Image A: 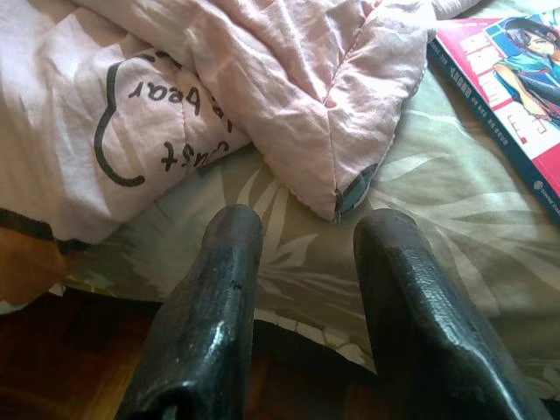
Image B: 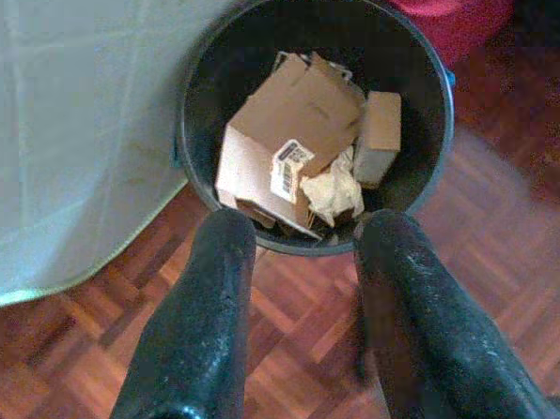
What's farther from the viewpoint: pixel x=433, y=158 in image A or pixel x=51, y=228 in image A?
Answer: Pixel x=433, y=158 in image A
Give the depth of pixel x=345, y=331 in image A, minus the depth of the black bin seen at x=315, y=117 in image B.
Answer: -0.147 m
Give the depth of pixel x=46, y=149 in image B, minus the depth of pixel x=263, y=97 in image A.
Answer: 0.097 m
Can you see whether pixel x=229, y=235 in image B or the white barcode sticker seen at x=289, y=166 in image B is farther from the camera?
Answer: The white barcode sticker seen at x=289, y=166 in image B
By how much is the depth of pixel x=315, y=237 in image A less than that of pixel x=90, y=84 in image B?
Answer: 0.064 m
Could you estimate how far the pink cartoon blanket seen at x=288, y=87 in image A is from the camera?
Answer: 0.161 m
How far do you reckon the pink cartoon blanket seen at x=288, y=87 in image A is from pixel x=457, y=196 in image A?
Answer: 0.104 m
